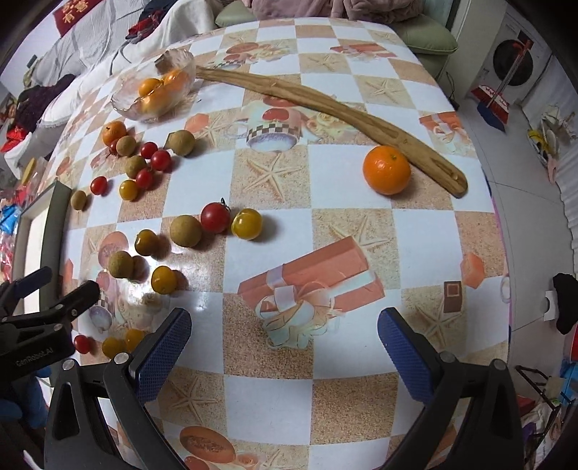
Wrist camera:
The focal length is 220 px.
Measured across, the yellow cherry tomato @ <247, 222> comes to 2.1 centimetres.
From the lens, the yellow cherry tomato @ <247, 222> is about 14.9 centimetres away.
